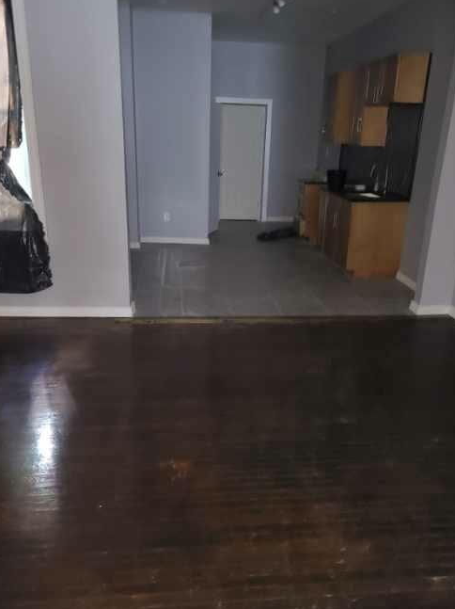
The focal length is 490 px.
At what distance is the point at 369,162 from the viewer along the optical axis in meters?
5.93

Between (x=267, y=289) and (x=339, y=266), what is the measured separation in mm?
1145

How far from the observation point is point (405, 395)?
2.97 meters

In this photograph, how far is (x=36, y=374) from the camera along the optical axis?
121 inches

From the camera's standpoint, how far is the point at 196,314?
13.4 ft

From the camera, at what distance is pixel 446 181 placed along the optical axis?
154 inches

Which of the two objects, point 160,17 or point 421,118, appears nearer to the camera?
point 421,118

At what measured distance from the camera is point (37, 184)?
3603 mm

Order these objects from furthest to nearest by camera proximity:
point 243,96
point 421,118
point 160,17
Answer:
point 243,96 → point 160,17 → point 421,118

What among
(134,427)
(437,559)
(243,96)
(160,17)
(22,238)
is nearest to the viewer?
(437,559)

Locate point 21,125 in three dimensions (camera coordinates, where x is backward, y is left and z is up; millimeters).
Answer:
(-3467, 1429, 1238)

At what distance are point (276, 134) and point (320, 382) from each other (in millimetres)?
5824

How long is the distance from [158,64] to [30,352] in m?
4.08

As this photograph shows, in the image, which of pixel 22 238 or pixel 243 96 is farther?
pixel 243 96

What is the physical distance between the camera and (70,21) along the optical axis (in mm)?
3302

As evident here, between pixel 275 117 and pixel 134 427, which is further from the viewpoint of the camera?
pixel 275 117

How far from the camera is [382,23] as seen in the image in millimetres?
5499

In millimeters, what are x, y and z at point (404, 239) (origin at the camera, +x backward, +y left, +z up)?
(-5078, -1835, 671)

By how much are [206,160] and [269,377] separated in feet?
12.7

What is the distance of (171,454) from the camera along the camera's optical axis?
7.74ft

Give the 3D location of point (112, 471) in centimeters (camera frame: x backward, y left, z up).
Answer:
(-223, 52, -75)

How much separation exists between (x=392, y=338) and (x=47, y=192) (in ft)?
9.22

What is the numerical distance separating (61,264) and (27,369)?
1000 millimetres
